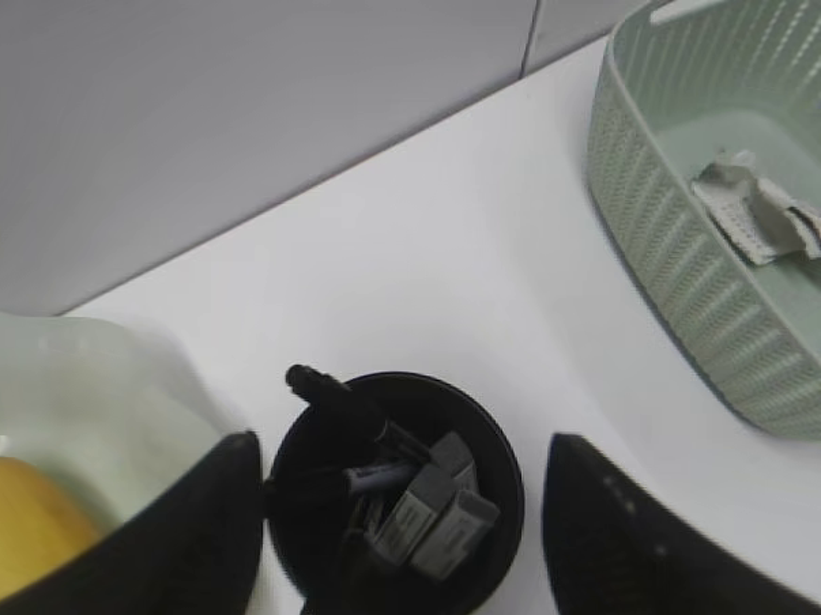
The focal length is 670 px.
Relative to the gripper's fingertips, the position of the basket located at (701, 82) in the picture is higher.
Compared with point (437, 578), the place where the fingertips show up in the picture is higher.
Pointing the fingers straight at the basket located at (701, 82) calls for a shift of 6.7 in right and 2.2 in up.
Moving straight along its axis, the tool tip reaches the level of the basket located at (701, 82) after 11.6 in.
